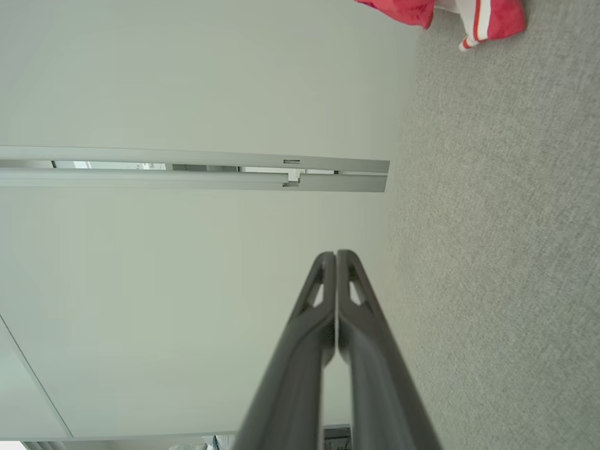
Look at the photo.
Question: Find the distance between the spot at column 459, row 129 and the camera. I need it in m.
Answer: 0.25m

Question: Which lies at the greater depth: the spot at column 350, row 145 or the spot at column 482, row 72?
Answer: the spot at column 350, row 145

Question: dist the spot at column 459, row 129 to the spot at column 350, row 145? I need it in m.
Answer: 0.50m

Question: How far is the spot at column 93, row 277 from me, looking through this camera? I need it in m.
Answer: 0.89m

